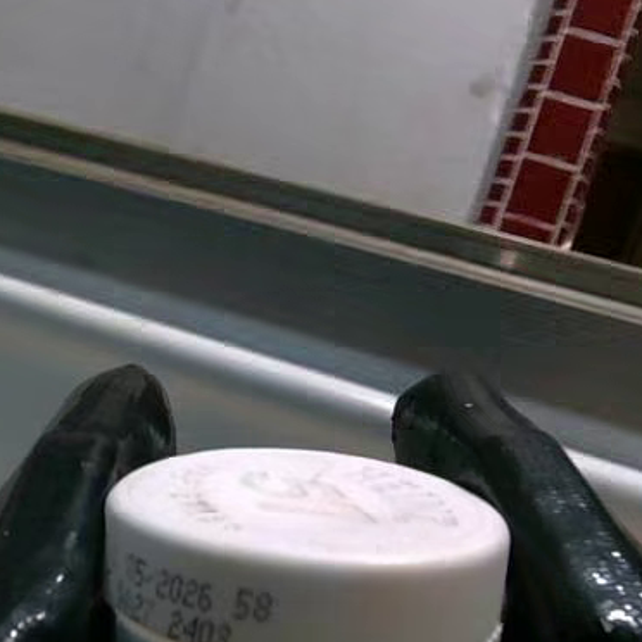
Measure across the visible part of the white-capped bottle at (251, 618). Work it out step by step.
Real size ≈ 3.2 cm
Opposite edges: (114, 618), (501, 618)
Size in pixels = 501 - 114 = 387 px
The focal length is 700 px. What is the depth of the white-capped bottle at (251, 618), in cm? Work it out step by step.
Distance from the camera = focal length × real size / size in pixels = 700 × 3.2 / 387 = 5.8 cm
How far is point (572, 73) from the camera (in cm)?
55.3
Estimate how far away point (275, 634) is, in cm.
5.3
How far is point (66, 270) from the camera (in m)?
0.20
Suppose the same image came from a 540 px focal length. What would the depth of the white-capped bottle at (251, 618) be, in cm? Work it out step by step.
Distance from the camera = focal length × real size / size in pixels = 540 × 3.2 / 387 = 4.5 cm
